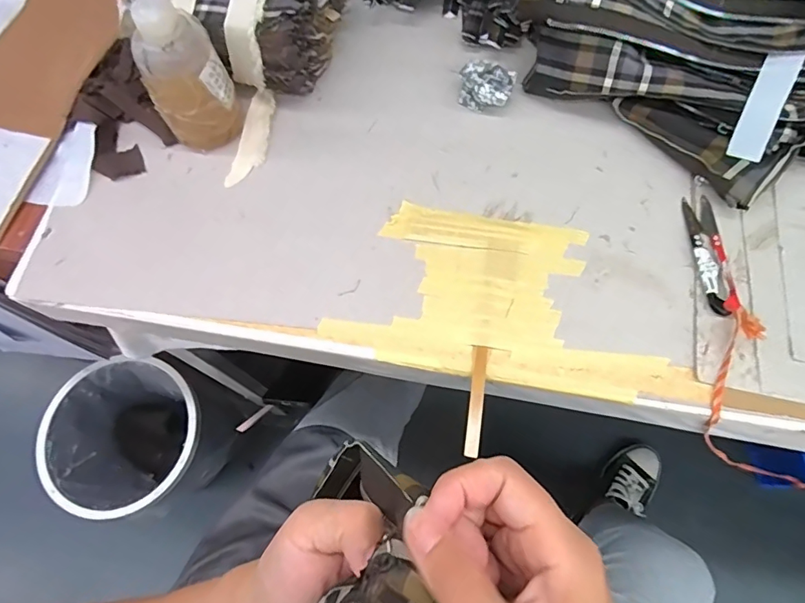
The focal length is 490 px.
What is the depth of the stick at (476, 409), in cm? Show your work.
Endpoints: (481, 346), (470, 458)
True span ≈ 8.1 cm
Span in pixels = √((481 - 470)² + (458 - 346)²) = 113 px
Distance = focal length × true span / span in pixels = 490 × 8.1 / 113 = 35.1 cm
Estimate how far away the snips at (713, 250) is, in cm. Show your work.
Endpoints: (684, 198), (717, 315)
True span ≈ 9.6 cm
Span in pixels = √((717 - 684)² + (315 - 198)²) = 122 px
Distance = focal length × true span / span in pixels = 490 × 9.6 / 122 = 38.6 cm
